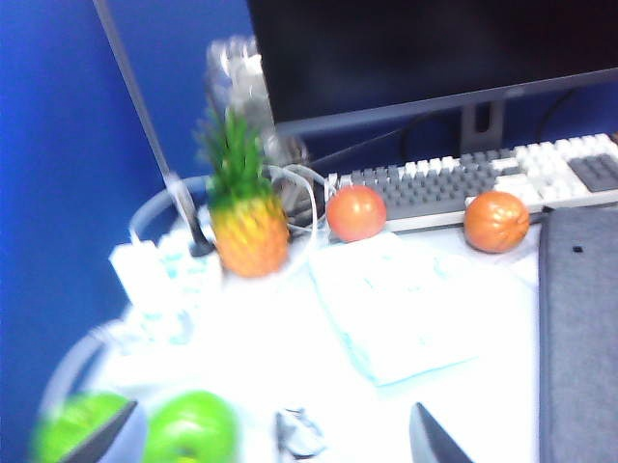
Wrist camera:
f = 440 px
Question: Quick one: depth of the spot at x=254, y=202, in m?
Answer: 0.542 m

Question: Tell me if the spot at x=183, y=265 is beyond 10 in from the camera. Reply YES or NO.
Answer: YES

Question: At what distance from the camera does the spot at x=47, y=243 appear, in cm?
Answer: 44.8 cm

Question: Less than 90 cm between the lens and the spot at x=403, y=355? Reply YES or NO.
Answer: YES

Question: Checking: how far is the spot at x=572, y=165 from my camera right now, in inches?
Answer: 24.8 in

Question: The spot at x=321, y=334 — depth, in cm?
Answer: 48.8 cm

